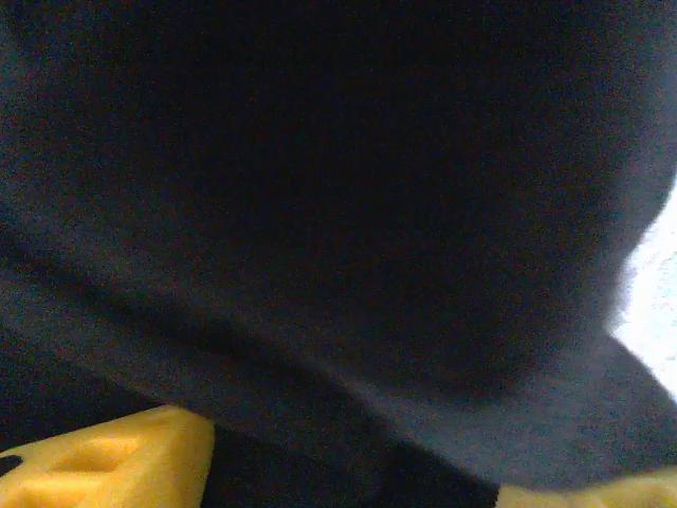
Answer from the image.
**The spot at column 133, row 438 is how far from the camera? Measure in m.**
0.087 m

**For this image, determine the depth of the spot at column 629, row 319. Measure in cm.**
16.0 cm

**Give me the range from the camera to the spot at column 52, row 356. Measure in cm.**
13.0 cm

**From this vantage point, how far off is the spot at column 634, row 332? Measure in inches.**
6.4 in

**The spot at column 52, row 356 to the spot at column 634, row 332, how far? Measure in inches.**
8.2 in

